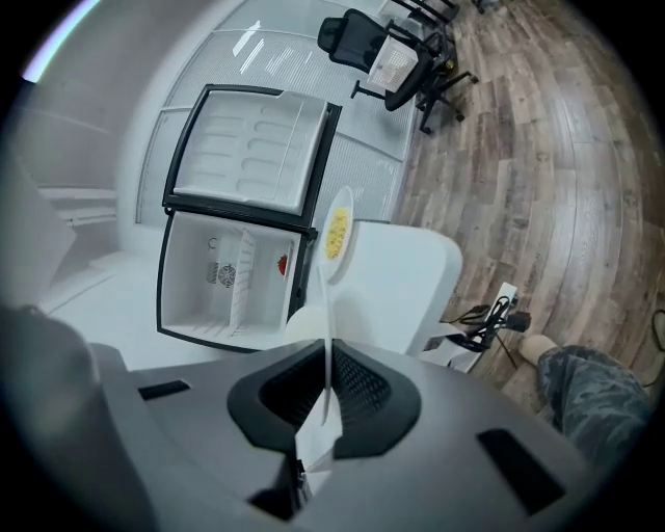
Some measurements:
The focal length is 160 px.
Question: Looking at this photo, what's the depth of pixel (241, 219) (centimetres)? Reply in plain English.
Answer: 41.6 cm or so.

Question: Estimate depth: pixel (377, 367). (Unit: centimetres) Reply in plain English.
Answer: I'd estimate 6.9 cm.

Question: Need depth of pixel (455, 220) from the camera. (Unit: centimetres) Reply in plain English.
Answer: Somewhere near 75.7 cm.

